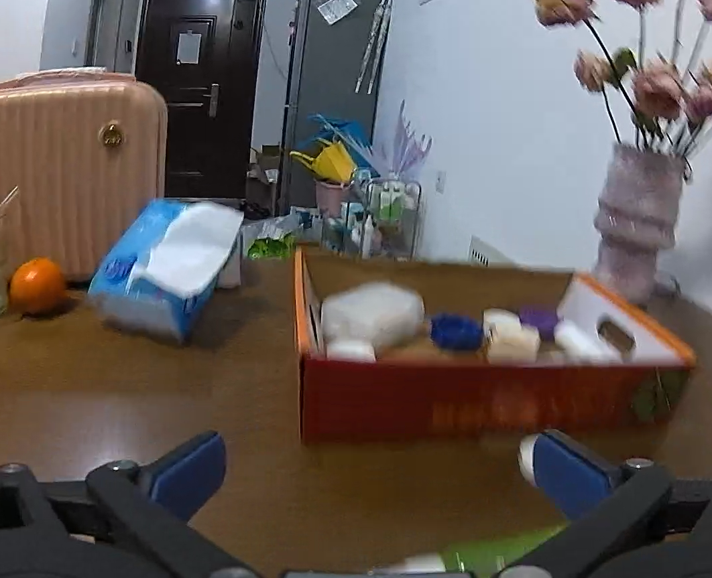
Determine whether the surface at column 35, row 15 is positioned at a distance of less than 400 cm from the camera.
yes
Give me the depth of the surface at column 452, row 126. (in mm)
1930 mm
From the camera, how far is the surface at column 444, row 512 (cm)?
27.6 cm
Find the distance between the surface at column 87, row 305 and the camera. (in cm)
49.2 cm
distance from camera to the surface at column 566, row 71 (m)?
1.181 m
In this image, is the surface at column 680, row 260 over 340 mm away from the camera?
yes
